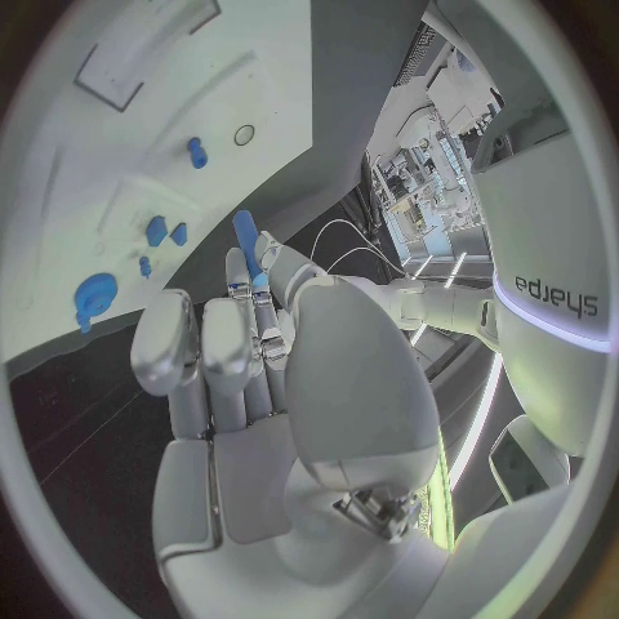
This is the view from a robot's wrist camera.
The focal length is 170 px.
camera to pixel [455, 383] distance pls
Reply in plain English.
219.6cm.
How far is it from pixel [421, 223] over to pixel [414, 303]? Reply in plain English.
I get 325.7cm.
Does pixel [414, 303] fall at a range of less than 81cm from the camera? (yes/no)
Yes
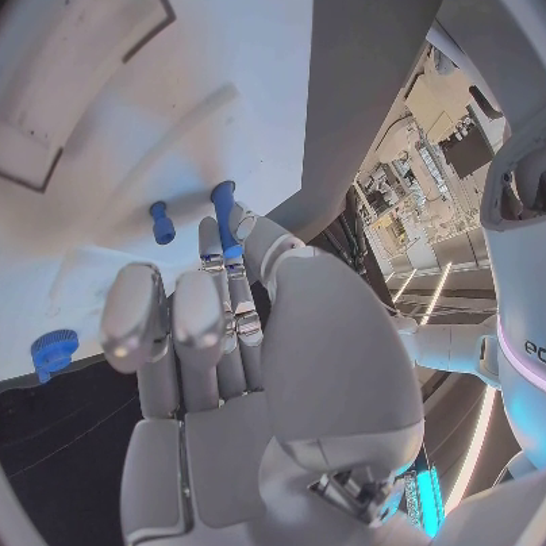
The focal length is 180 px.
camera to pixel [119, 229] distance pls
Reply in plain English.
9.5cm.
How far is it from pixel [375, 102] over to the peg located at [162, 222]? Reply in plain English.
I get 22.8cm.
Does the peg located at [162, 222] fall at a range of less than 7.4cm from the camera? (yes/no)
No
